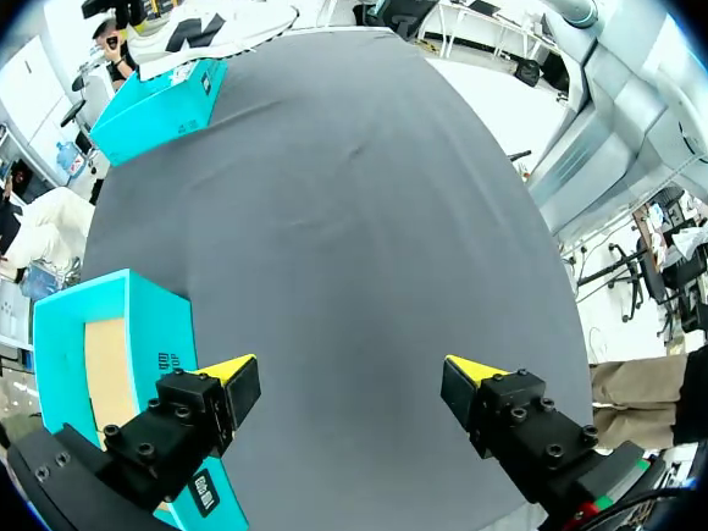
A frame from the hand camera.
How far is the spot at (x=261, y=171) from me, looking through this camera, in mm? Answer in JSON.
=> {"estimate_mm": 410}
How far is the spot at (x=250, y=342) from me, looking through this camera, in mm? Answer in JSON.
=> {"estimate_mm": 312}
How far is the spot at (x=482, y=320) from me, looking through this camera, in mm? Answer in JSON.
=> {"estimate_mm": 342}
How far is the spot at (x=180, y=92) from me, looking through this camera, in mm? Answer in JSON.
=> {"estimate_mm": 336}
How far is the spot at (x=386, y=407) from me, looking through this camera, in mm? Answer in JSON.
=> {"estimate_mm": 294}
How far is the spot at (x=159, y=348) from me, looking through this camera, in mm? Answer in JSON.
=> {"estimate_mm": 217}
